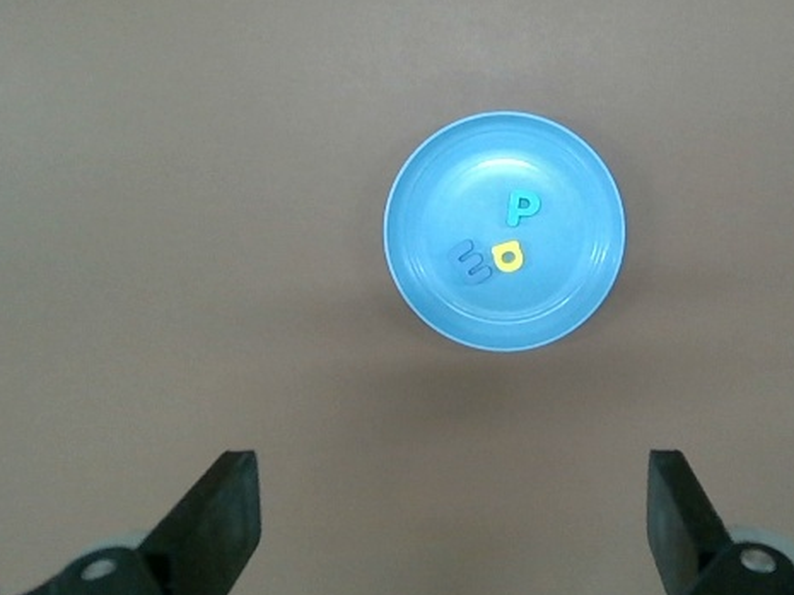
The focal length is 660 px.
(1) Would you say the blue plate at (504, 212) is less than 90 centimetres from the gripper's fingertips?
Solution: yep
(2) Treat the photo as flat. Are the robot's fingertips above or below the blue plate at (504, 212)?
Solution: below
